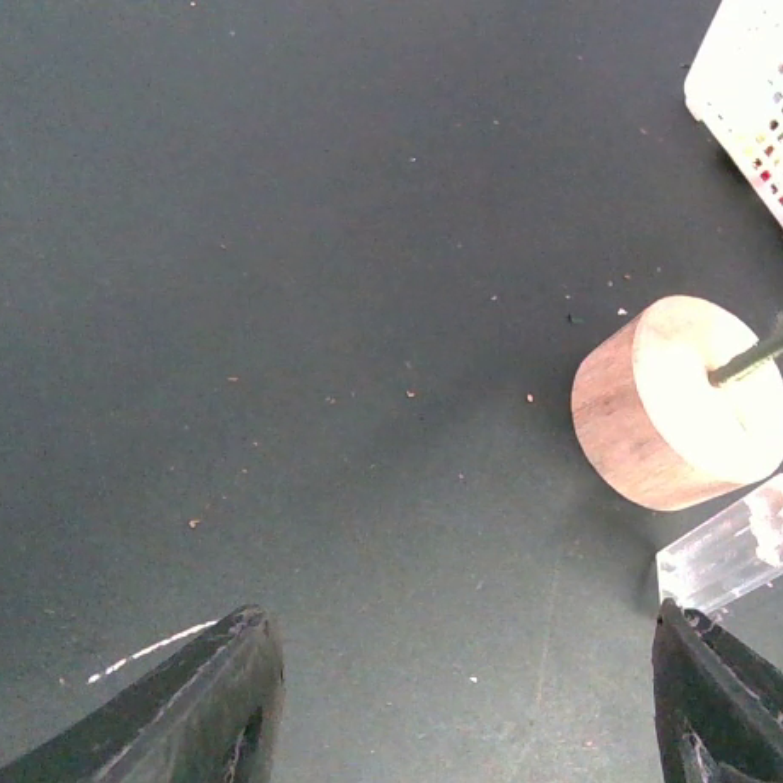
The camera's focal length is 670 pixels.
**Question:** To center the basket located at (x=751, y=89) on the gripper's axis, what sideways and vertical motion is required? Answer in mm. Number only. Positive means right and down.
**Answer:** 175, -76

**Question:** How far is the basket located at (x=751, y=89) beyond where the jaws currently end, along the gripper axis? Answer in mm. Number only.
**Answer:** 403

